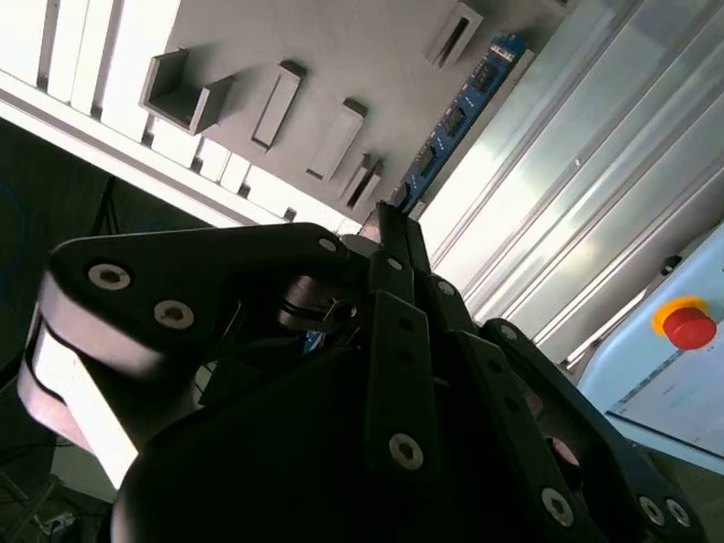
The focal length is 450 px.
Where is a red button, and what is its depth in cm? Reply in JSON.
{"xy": [690, 328], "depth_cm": 30.1}
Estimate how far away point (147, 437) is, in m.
0.066
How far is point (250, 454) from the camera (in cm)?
6.3
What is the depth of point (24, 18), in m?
0.298
